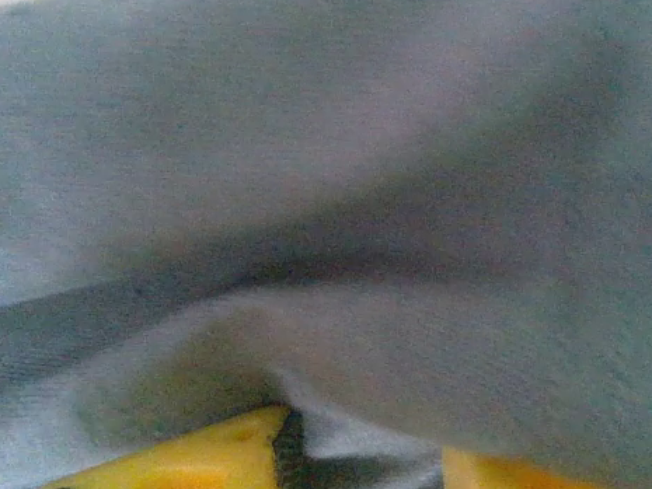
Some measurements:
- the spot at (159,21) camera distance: 6.5 cm
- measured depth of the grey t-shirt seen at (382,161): 6.6 cm
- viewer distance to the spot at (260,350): 7.5 cm
